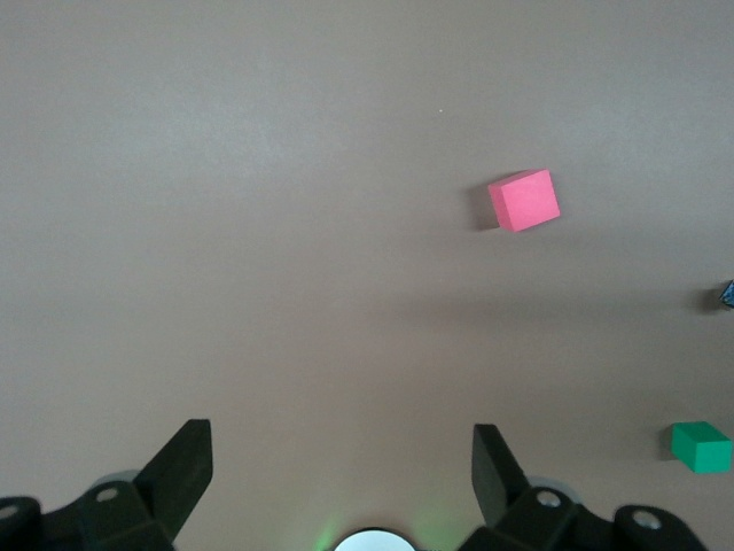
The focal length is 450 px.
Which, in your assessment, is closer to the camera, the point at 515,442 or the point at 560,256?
the point at 560,256

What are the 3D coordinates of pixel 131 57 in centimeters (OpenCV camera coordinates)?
(-30.0, -27.9, 55.3)

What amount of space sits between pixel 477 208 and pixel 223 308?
377 mm

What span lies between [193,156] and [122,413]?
0.398m

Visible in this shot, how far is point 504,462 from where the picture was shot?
123 millimetres

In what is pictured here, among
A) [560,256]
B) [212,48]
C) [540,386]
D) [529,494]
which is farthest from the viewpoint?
[540,386]

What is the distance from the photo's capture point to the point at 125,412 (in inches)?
26.07

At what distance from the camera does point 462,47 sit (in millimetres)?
549

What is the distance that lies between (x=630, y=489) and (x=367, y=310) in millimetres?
504

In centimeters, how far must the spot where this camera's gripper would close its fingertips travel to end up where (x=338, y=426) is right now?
52.8

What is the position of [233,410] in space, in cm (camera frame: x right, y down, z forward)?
(-20.5, 19.4, 66.1)

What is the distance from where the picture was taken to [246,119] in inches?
22.41

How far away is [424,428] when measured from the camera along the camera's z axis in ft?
2.189

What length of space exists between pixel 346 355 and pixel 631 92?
0.510 m

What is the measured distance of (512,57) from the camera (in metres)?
0.552

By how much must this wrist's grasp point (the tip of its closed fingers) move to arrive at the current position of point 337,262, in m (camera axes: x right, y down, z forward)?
(-0.035, -0.087, 0.446)

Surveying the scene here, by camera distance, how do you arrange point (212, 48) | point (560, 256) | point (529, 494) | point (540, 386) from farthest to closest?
point (540, 386), point (560, 256), point (212, 48), point (529, 494)

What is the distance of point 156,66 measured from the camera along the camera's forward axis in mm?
555

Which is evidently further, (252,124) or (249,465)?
(249,465)

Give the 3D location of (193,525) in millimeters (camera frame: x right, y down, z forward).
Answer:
(-285, 393, 707)

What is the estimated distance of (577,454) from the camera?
676mm

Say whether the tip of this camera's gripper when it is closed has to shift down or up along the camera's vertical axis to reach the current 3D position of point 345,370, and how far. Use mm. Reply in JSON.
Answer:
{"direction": "down", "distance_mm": 68}

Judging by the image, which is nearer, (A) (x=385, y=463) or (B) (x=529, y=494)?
(B) (x=529, y=494)

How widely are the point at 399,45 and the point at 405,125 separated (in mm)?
96

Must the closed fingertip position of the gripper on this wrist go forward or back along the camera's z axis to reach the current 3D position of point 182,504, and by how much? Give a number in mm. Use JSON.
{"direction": "back", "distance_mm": 35}

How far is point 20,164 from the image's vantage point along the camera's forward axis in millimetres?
581

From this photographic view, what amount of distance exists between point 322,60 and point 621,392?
0.623 meters
